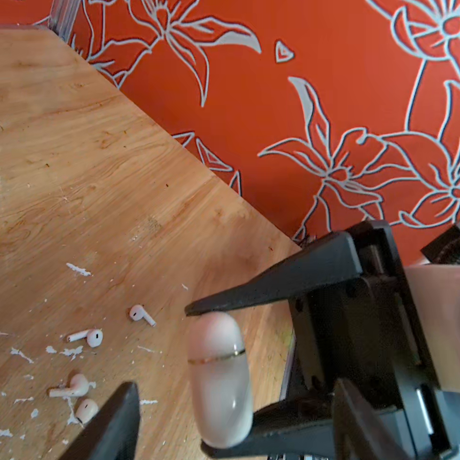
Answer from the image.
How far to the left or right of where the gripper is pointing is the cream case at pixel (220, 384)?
Left 0.4 cm
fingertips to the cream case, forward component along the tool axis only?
1.6 cm
